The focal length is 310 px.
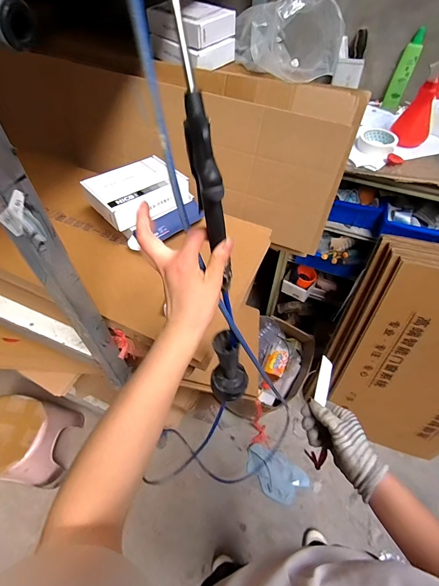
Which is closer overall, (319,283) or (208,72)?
(208,72)

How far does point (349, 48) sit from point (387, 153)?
40.5cm

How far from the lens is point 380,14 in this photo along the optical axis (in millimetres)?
864

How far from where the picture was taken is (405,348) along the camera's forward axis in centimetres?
100.5

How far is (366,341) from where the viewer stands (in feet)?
3.395

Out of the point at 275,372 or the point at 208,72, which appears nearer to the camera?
the point at 208,72

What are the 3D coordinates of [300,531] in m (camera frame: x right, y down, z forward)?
(0.305, 0.890, 1.225)

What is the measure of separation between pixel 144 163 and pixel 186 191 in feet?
0.462

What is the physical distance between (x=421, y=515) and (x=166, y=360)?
37.6cm

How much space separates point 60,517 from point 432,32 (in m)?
1.351

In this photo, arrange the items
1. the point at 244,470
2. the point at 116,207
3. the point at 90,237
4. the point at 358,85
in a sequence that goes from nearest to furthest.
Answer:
the point at 116,207, the point at 90,237, the point at 358,85, the point at 244,470

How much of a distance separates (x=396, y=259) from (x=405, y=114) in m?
0.402

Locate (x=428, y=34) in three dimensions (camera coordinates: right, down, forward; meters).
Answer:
(0.619, -0.764, 0.882)

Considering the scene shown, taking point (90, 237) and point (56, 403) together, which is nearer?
point (90, 237)

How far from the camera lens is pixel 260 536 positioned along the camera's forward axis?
1224 millimetres

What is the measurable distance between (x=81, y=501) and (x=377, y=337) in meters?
0.963

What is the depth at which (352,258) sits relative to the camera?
41.11 inches

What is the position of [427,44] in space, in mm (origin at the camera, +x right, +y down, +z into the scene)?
(628, -750, 904)

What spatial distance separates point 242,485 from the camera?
1.308 m

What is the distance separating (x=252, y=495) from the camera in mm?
1293

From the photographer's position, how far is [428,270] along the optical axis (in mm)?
819

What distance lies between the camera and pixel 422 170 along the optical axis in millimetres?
776

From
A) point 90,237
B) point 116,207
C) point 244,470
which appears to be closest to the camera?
point 116,207
